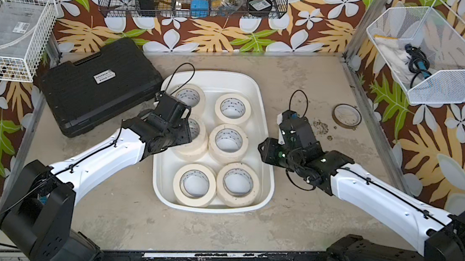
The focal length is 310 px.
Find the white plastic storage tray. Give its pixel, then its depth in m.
(225, 165), 0.866 m
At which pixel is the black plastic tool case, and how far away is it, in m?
(92, 88), 1.051 m
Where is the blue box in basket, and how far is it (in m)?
(200, 7), 0.969 m
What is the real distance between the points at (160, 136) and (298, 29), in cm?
81.4
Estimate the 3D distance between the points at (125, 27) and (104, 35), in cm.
9.1
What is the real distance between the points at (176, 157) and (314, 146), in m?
0.429
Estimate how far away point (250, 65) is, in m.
1.213
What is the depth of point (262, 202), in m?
0.782
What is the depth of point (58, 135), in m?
0.974
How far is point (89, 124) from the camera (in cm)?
97.4
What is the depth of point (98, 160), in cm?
51.4
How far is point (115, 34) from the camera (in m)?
1.207
